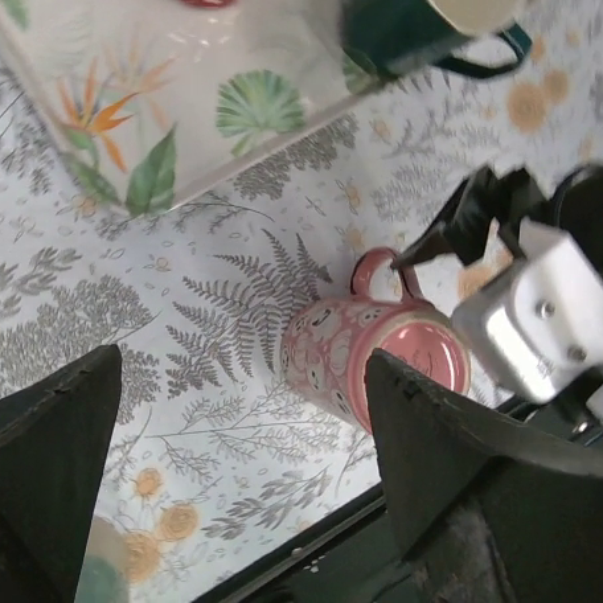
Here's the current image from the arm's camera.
In this wrist-camera shot, is the dark green mug located at (396, 33) to the right or the left of the handle located at (519, 41)?
A: right
B: left
B
Would a 50 centimeters advance along the gripper axis move the fingertips beyond the level of the dark green mug located at (396, 33)?
A: Yes
B: No
A
